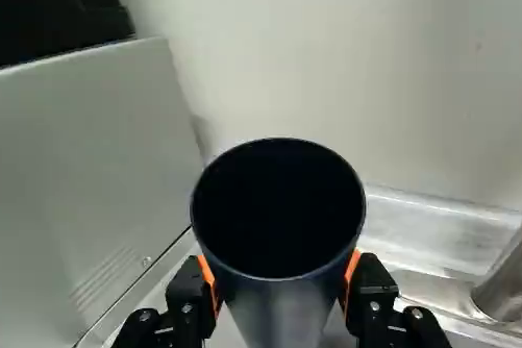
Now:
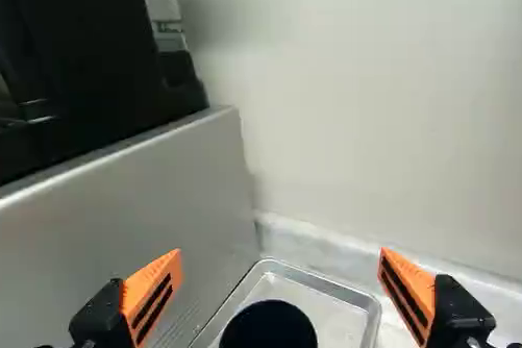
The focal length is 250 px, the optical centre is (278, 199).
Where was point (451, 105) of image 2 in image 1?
[366, 24]
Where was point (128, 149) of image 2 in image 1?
[38, 63]
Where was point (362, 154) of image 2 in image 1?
[295, 86]
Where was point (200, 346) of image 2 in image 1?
[152, 278]
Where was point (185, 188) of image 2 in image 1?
[112, 114]
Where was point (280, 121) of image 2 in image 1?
[217, 57]
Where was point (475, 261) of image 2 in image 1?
[402, 183]
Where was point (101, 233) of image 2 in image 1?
[18, 146]
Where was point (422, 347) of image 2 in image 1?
moved
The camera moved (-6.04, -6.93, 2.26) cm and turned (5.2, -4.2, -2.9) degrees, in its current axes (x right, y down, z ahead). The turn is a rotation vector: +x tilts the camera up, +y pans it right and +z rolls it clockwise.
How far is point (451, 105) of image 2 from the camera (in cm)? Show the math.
Same point in image 1: (366, 24)
Lens distortion: small
Without the rotation = (366, 24) rotated by (-5.2, 4.2, 2.9) degrees = (390, 56)
Disparity in x = 390 − 451 = -61 px
Pixels from centre = 390 − 278 = 112 px
Depth = (focal length × move right − pixels from centre × move ahead) ÷ disparity = (250 × (-6.04) − 112 × 2.26) ÷ (-61) = (-1510 − 253.12) ÷ (-61) = -1763.12 ÷ (-61) = 28.9 cm
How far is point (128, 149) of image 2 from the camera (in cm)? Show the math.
Same point in image 1: (38, 63)
Lens distortion: too large to triangulate
Depth ≈ 22.8 cm
